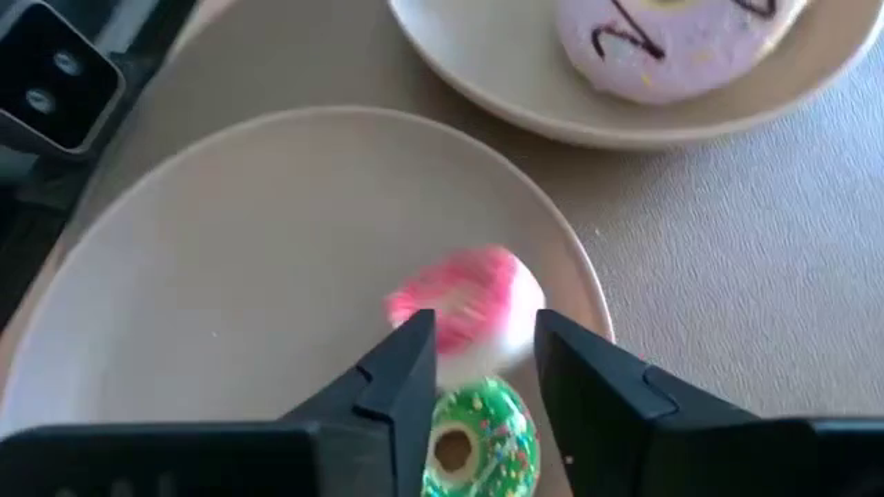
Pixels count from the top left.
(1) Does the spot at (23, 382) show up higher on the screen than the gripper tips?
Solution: No.
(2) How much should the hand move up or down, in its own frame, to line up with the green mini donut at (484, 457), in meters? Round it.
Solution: The TCP, moving up or down in gripper coordinates to center on the green mini donut at (484, 457), needs to go 0.05 m down.
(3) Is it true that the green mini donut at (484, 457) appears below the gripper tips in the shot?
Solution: Yes.
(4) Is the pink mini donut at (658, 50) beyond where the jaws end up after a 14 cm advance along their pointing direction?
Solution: no
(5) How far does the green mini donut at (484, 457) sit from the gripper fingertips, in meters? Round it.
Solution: The green mini donut at (484, 457) is located 0.05 m from the end effector's fingertips.
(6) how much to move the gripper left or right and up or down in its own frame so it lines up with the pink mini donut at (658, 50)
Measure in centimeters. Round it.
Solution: Aligning the claw with the pink mini donut at (658, 50) in the tool frame takes 7 cm to the right and 7 cm up.
